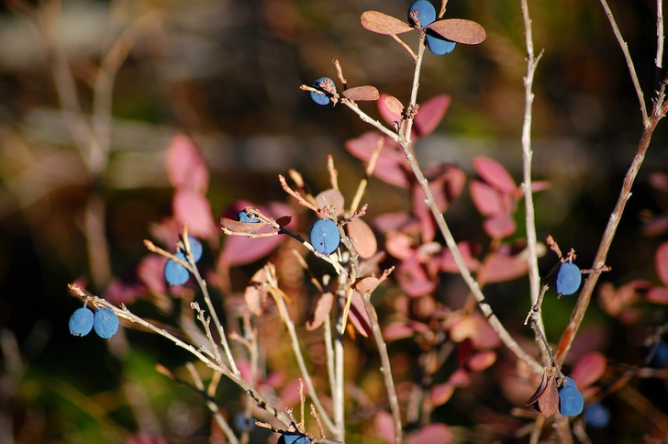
[request] How wide must the gripper open to fit around the pink leaf at pixel 186,165? I need it in cm. Just the number.
[reply] 1.3
[request] What's the range from the camera to the pair of blue berries at pixel 177,268? I need it in cm. Just the number.
[reply] 21.7
[request] Estimate the camera's range to the red leaf at pixel 460,30. I need it in cm. Just the number.
[reply] 18.7
[request] How much length does the pair of blue berries at pixel 177,268 have? I need it in cm. Just the number.
[reply] 1.4
[request] What's the biggest dimension of the red leaf at pixel 460,30? I need it in cm. Just the number.
[reply] 1.5
[request] What distance is the pink leaf at pixel 186,165 from the camera at? I need it in cm. Just the number.
[reply] 26.5
